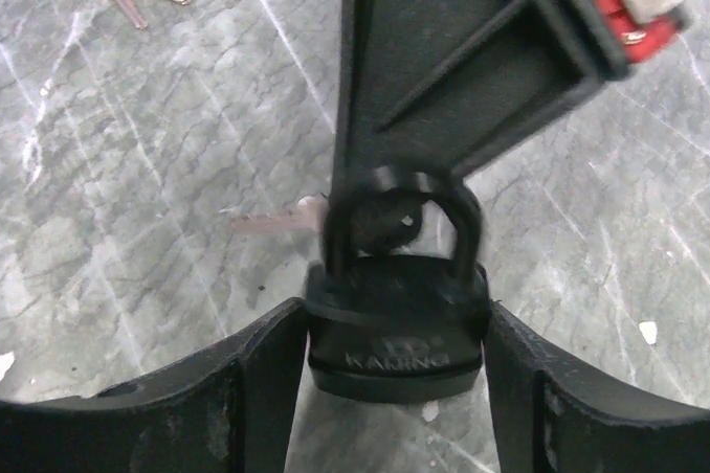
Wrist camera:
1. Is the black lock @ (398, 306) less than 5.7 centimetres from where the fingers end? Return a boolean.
true
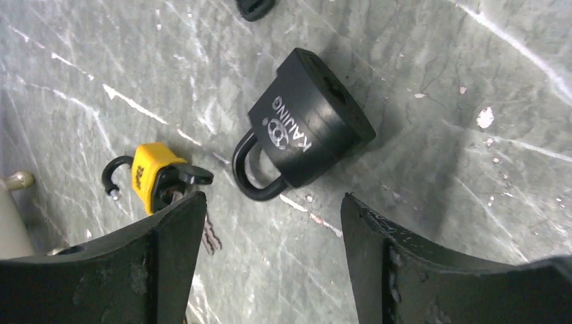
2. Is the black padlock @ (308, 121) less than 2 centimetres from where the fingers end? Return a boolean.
false
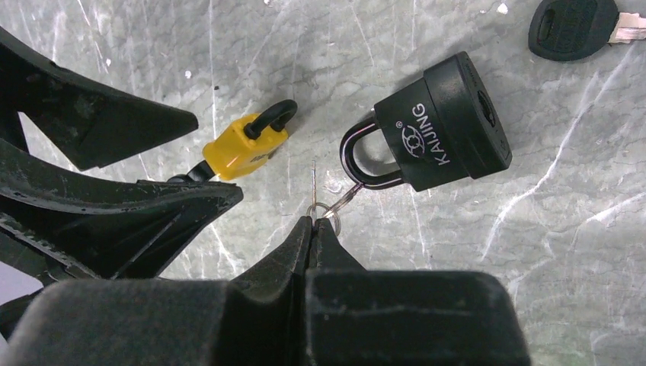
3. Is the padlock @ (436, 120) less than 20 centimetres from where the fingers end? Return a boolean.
true
